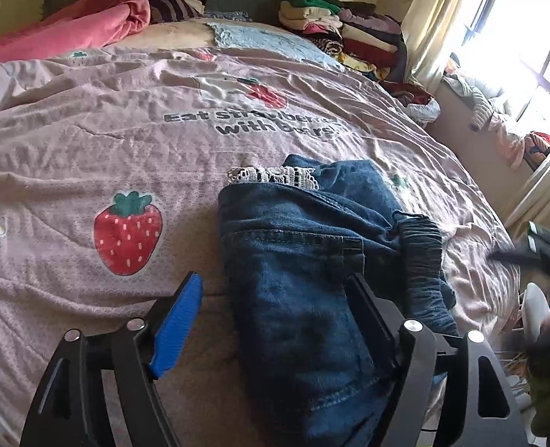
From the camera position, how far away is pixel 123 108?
0.226m

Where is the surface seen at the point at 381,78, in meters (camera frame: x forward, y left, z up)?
(1.515, -0.845, 1.135)

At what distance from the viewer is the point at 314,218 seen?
0.153 metres

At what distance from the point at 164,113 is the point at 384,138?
1.160 ft

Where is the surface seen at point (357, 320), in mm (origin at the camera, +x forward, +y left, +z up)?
(94, -35, -42)

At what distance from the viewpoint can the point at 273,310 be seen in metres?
0.111

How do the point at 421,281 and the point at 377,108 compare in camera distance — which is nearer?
the point at 421,281

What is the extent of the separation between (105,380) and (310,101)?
452 millimetres

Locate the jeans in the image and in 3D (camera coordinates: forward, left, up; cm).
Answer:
(316, 263), at (13.1, -2.3, -2.2)

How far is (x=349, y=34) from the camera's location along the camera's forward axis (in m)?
1.266

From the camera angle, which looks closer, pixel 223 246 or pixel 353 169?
pixel 223 246

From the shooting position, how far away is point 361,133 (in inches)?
14.61

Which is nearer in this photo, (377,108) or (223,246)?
(223,246)

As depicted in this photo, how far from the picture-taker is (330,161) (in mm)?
271

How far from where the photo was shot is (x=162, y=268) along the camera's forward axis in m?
0.140

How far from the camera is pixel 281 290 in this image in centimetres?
11.8

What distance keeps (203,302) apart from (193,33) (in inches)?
39.02

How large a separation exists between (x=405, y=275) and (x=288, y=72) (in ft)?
1.693
